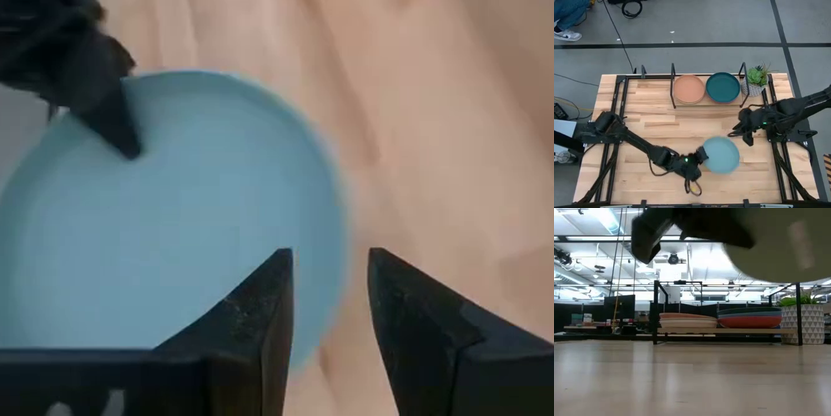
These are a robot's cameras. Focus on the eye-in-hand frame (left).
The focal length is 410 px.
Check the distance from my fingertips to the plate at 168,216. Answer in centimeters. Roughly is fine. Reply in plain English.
From the fingertips, the distance to the plate at 168,216 comes to 16 centimeters.
